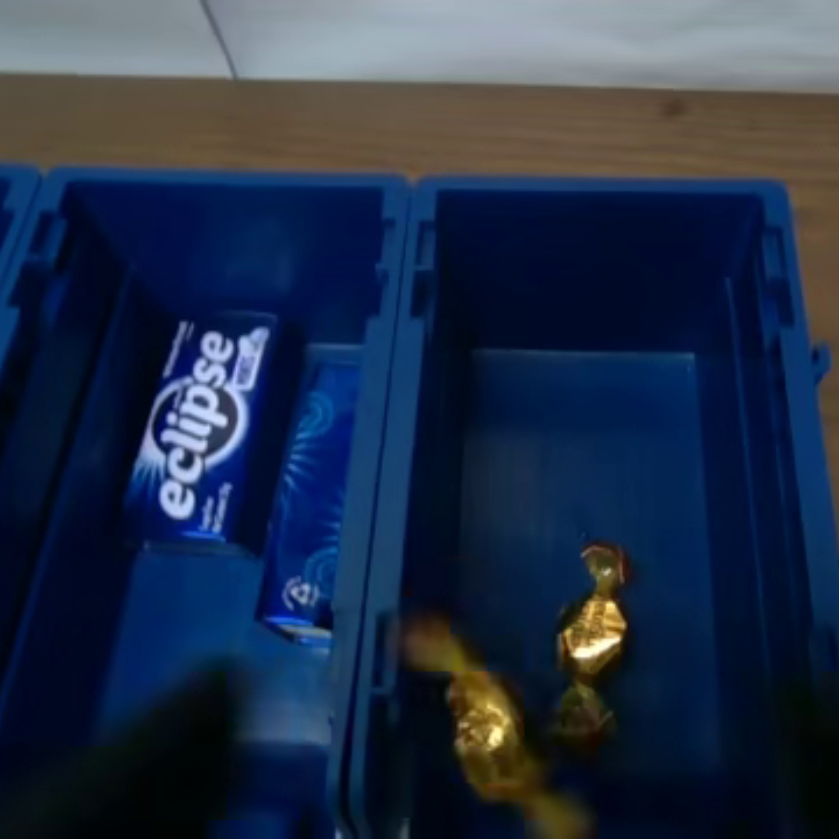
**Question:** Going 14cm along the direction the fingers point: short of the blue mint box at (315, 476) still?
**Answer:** no

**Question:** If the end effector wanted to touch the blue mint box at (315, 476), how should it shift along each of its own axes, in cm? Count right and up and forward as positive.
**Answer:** (-6.0, -4.0, 10.8)

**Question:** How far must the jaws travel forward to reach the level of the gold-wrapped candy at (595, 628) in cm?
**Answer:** 9.7

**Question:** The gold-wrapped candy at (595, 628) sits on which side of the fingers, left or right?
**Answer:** right

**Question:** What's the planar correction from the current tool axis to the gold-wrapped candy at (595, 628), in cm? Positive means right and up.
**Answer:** (2.0, -8.5)

